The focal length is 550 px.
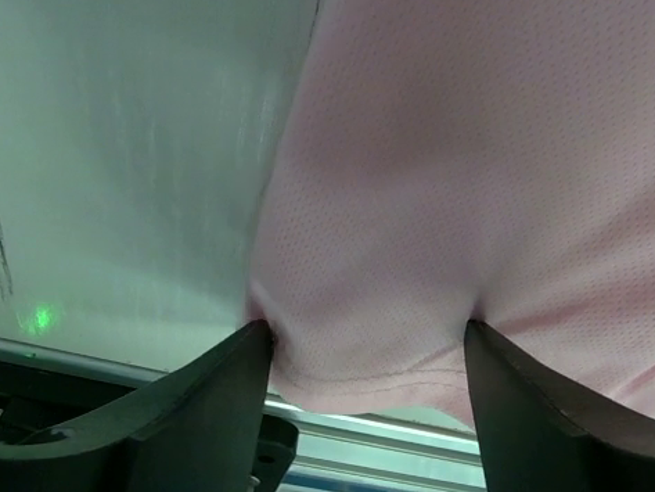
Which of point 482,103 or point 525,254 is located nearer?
point 482,103

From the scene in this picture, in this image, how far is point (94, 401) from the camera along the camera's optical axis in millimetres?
187

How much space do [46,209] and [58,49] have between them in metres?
0.043

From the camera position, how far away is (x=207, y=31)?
9.5cm

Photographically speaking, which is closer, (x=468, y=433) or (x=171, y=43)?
(x=171, y=43)

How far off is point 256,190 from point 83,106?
3.6 cm

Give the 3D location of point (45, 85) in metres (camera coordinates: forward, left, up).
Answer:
(0.107, 0.053, 0.030)

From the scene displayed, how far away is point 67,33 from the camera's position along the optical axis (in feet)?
0.325

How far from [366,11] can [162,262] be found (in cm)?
8.2

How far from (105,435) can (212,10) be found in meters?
0.068

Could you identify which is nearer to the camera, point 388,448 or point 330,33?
point 330,33

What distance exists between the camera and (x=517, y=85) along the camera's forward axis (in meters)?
0.093

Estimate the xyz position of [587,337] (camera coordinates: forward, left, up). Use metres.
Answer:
(0.136, -0.068, -0.024)

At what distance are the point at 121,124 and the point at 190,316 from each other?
0.062m

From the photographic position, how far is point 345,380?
160mm

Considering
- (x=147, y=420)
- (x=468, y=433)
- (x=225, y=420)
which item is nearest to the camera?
(x=147, y=420)

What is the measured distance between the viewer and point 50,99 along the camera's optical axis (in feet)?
0.358

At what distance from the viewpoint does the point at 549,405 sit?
0.083 metres

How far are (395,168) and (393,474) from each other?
0.156 m

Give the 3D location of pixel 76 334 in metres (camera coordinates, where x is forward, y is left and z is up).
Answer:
(0.169, 0.075, -0.027)

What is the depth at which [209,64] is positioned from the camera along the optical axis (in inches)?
3.91

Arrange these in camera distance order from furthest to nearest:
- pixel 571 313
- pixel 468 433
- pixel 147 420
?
1. pixel 468 433
2. pixel 571 313
3. pixel 147 420

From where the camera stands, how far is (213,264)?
13.8 centimetres
